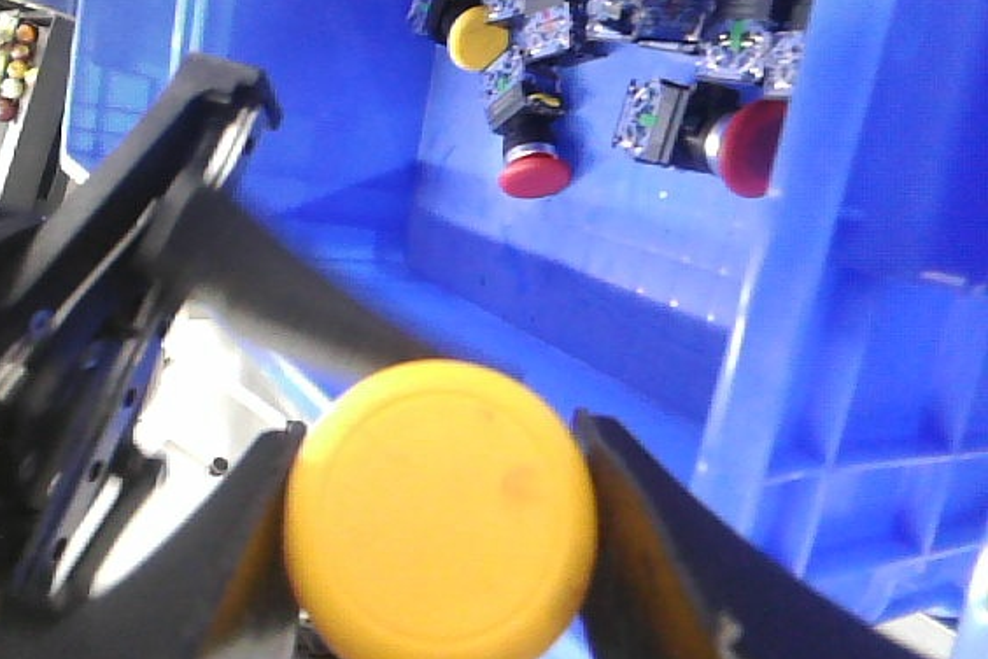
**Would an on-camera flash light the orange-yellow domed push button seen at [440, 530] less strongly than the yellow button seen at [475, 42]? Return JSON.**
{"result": "no"}

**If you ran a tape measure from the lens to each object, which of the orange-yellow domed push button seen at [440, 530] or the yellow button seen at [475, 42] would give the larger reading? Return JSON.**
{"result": "the yellow button"}

